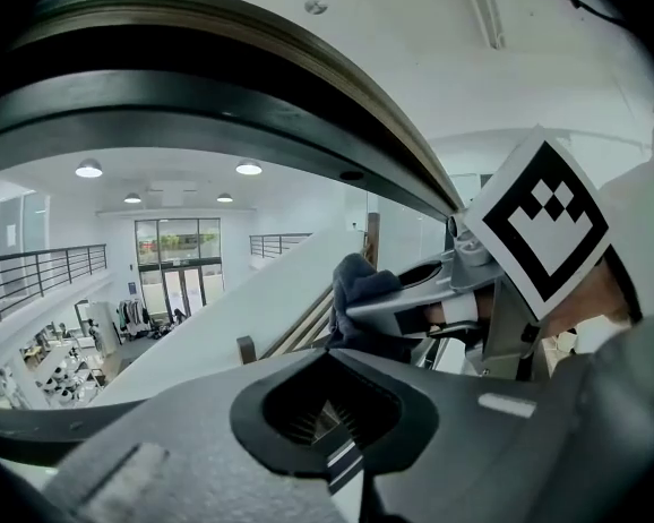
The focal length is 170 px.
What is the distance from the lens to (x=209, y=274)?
6470 millimetres

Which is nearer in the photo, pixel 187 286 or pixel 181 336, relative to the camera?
pixel 181 336

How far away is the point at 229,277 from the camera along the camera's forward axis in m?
6.944

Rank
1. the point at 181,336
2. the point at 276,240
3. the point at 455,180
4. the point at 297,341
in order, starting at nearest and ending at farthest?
the point at 181,336
the point at 297,341
the point at 455,180
the point at 276,240

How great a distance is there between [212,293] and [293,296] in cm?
672.9

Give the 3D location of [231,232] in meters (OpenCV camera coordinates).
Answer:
(-4.087, -1.258, 6.765)

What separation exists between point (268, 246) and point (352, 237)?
13.899 ft

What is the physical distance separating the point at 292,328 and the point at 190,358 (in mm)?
1041

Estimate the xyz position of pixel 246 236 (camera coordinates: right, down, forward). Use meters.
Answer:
(-3.582, -1.147, 7.174)

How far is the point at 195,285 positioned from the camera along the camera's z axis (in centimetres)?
608.0

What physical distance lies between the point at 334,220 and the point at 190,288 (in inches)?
258.22

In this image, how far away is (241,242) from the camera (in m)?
7.099

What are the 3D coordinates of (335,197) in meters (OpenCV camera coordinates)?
(0.176, -1.328, 3.451)

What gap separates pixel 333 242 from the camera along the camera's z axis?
6.951ft

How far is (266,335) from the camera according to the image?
5.315 feet

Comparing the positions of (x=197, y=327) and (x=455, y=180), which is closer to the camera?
(x=197, y=327)

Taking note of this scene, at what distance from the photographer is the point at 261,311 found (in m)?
1.583

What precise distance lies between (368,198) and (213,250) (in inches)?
250.55

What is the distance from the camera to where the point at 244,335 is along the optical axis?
1474 millimetres

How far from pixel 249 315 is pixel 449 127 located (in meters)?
2.997

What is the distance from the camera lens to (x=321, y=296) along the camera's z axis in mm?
2036

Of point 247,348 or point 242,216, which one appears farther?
point 242,216

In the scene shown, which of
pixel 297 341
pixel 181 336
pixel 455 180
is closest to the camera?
pixel 181 336
